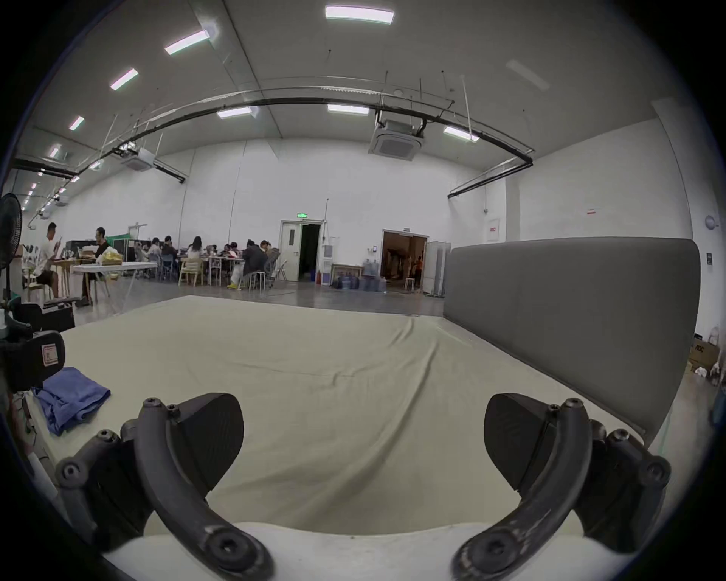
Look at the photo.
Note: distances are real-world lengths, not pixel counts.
Based on this photo, what's the distance between the spot at (x=370, y=290) and the spot at (x=395, y=160)? 4.93 m
Based on this photo, what's the distance between the spot at (x=374, y=395) and the spot at (x=277, y=157)? 8.35 m
Based on this photo, what's the distance between the spot at (x=219, y=286) and the spot at (x=472, y=159)? 9.52 m
